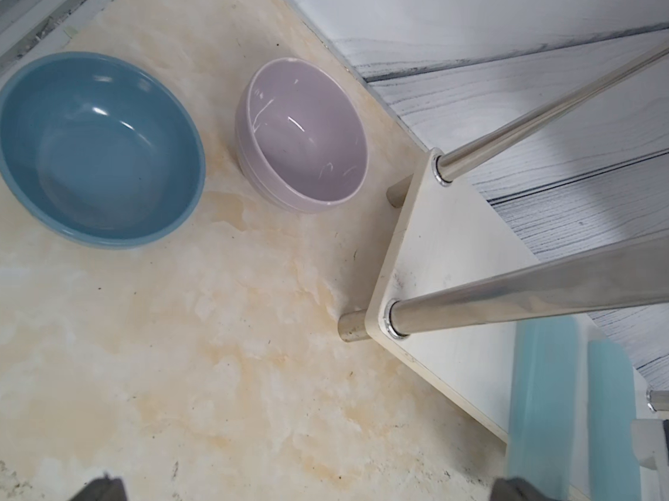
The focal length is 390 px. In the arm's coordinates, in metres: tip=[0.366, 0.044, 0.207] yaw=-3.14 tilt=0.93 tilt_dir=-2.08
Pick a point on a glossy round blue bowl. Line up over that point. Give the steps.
Glossy round blue bowl: pixel (97, 150)
Spot straight below the gripper: (129, 432)
Gap right in the image ≈ -0.044 m
Gap up in the image ≈ 0.170 m
Image right, in the arm's axes = (cos(yaw), sin(yaw)) = (cos(-3.14), sin(-3.14)) = (-1.000, -0.002)
Image up, in the arm's axes = (-sin(yaw), cos(yaw)) = (0.002, -1.000)
Move = gap right · image right + gap up · image up = -0.044 · (-1.000, -0.002) + 0.170 · (0.002, -1.000) = (0.044, -0.170) m
Goal = tip + move = (0.366, 0.044) + (0.044, -0.170) = (0.410, -0.126) m
Distance to move = √(0.044² + (-0.170)²) = 0.176 m
Lined up to begin with (within 0.02 m)? 0.176 ≥ 0.02, so no
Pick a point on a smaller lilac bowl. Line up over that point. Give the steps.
Smaller lilac bowl: pixel (302, 137)
Spot straight below the gripper: (129, 432)
Gap right in the image ≈ 0.111 m
Gap up in the image ≈ 0.226 m
Image right, in the arm's axes = (cos(yaw), sin(yaw)) = (cos(-3.14), sin(-3.14)) = (-1.000, -0.002)
Image up, in the arm's axes = (-sin(yaw), cos(yaw)) = (0.002, -1.000)
Move = gap right · image right + gap up · image up = 0.111 · (-1.000, -0.002) + 0.226 · (0.002, -1.000) = (-0.111, -0.226) m
Goal = tip + move = (0.366, 0.044) + (-0.111, -0.226) = (0.255, -0.182) m
Distance to move = √((-0.111)² + (-0.226)²) = 0.252 m
Lined up to begin with (within 0.02 m)? 0.252 ≥ 0.02, so no
